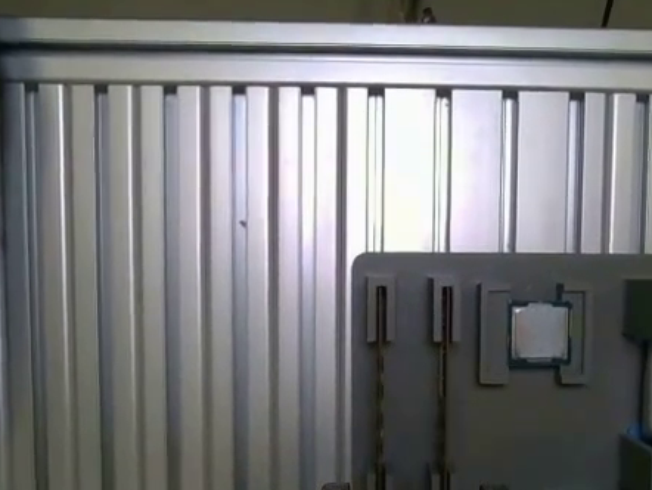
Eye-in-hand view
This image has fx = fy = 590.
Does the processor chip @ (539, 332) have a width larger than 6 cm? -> no
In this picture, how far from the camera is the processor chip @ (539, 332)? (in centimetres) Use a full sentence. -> The distance between the lens and the processor chip @ (539, 332) is 32.8 cm.
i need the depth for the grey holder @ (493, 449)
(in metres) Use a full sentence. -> From the lens, the grey holder @ (493, 449) is about 0.343 m away.
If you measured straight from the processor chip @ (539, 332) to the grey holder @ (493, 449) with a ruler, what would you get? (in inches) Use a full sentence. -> In the real scene, the processor chip @ (539, 332) and the grey holder @ (493, 449) are separated by 2.9 in, point to point.
